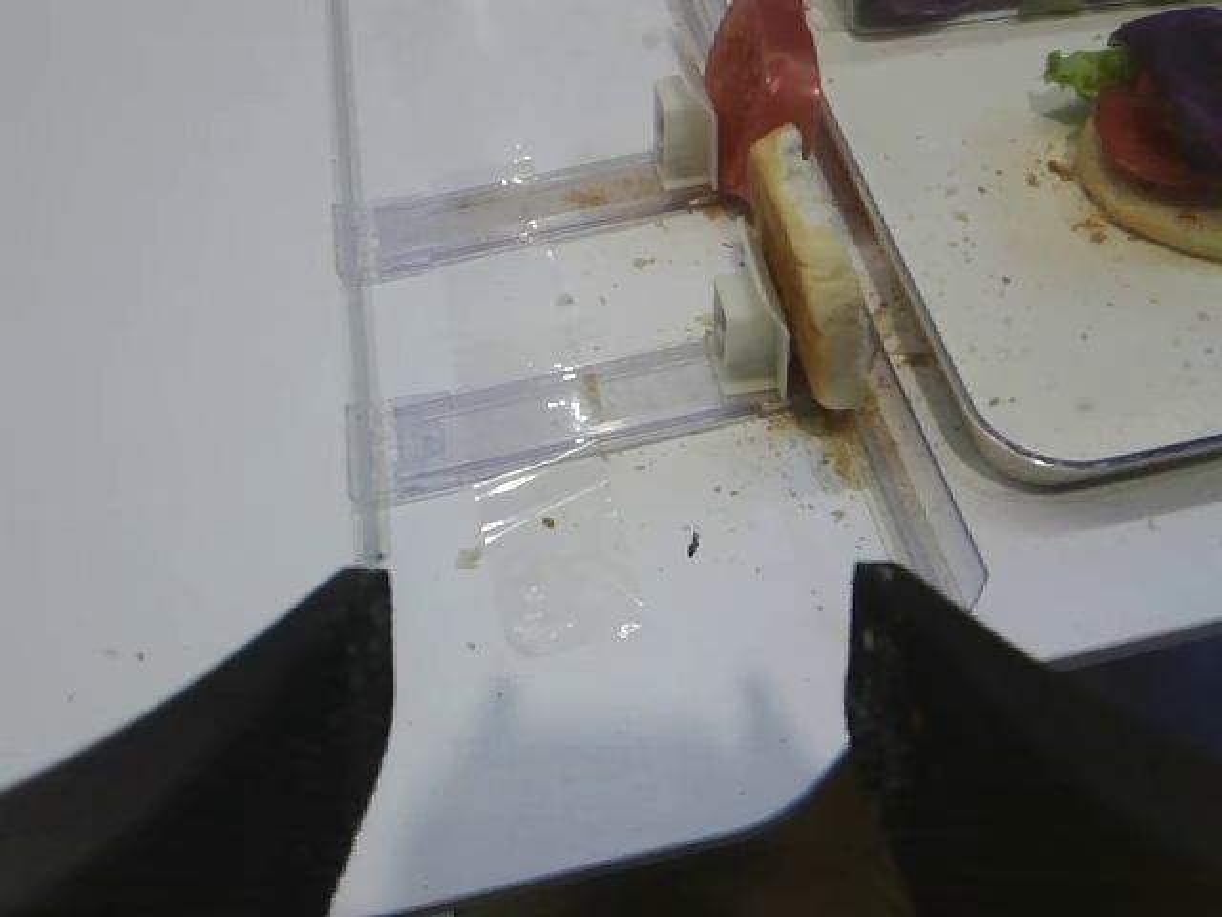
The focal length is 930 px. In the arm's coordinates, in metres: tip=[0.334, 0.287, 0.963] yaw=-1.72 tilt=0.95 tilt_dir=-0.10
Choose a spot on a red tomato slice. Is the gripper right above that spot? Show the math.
Red tomato slice: pixel (760, 75)
Going straight down, the gripper lands at: (655, 836)
Gap right in the image ≈ 0.047 m
Gap up in the image ≈ 0.239 m
Image right, in the arm's axes = (cos(yaw), sin(yaw)) = (cos(-1.72), sin(-1.72)) = (-0.149, -0.989)
Image up, in the arm's axes = (-sin(yaw), cos(yaw)) = (0.989, -0.149)
Move = gap right * image right + gap up * image up = 0.047 * (-0.149, -0.989) + 0.239 * (0.989, -0.149) = (0.229, -0.082) m
Target = tip + move = (0.334, 0.287) + (0.229, -0.082) = (0.563, 0.205) m
Distance to move = sqrt(0.229^2 + (-0.082)^2) = 0.243 m
Lined up (within 0.02 m)? 0.243 >= 0.02, so no
